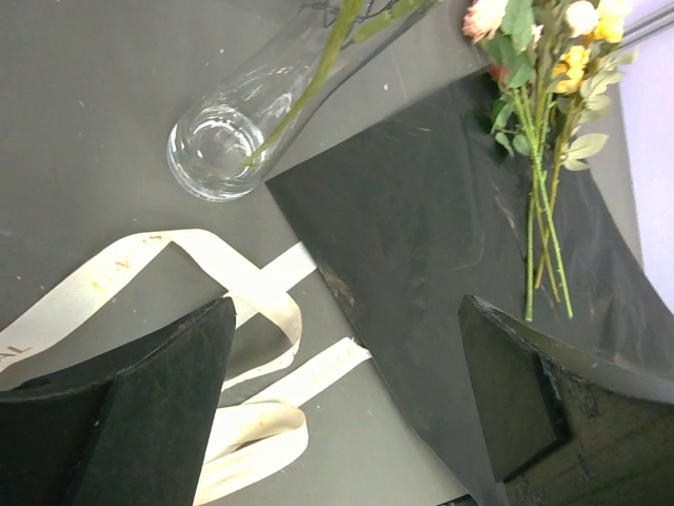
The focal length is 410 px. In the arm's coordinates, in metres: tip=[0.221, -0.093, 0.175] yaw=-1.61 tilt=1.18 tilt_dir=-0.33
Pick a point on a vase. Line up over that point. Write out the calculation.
Vase: at (218, 153)
Where the gripper would land: (211, 324)
Offset right in the image ≈ -0.006 m
Offset up in the image ≈ 0.122 m
Image right, in the arm's axes = (cos(yaw), sin(yaw)) = (cos(-1.61), sin(-1.61)) = (-0.039, -0.999)
Image up, in the arm's axes = (-sin(yaw), cos(yaw)) = (0.999, -0.039)
Move = offset right × image right + offset up × image up = -0.006 × (-0.039, -0.999) + 0.122 × (0.999, -0.039) = (0.122, 0.001) m
New position = tip + move = (0.221, -0.093) + (0.122, 0.001) = (0.343, -0.092) m
Distance to move = √(0.122² + 0.001²) = 0.122 m
Lined up before moving (within 0.02 m)? 0.122 ≥ 0.02, so no
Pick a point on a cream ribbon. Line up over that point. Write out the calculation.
Cream ribbon: at (270, 421)
Where the gripper would land: (211, 324)
Offset right in the image ≈ 0.044 m
Offset up in the image ≈ -0.066 m
Image right, in the arm's axes = (cos(yaw), sin(yaw)) = (cos(-1.61), sin(-1.61)) = (-0.039, -0.999)
Image up, in the arm's axes = (-sin(yaw), cos(yaw)) = (0.999, -0.039)
Move = offset right × image right + offset up × image up = 0.044 × (-0.039, -0.999) + (-0.066) × (0.999, -0.039) = (-0.068, -0.041) m
New position = tip + move = (0.221, -0.093) + (-0.068, -0.041) = (0.153, -0.134) m
Distance to move = √((-0.068)² + (-0.041)²) = 0.079 m
Lined up before moving (within 0.02 m)? 0.079 ≥ 0.02, so no
